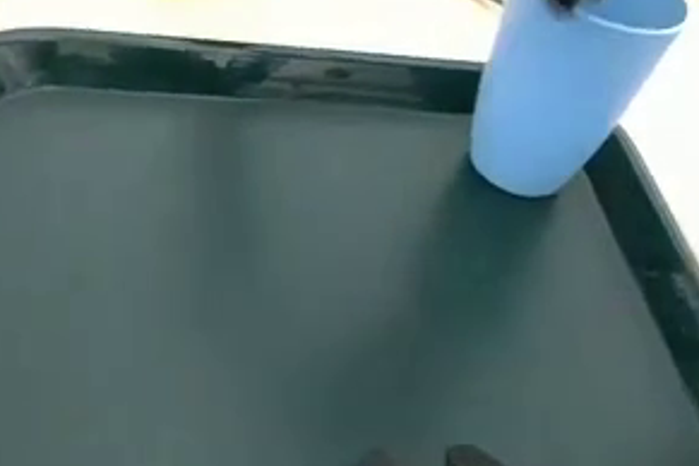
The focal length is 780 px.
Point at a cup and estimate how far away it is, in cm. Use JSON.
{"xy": [575, 58], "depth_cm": 31.8}
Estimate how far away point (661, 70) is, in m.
0.489
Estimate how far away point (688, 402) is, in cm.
32.5
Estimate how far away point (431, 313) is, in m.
0.327
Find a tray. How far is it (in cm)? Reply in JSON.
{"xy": [202, 287], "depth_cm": 31.3}
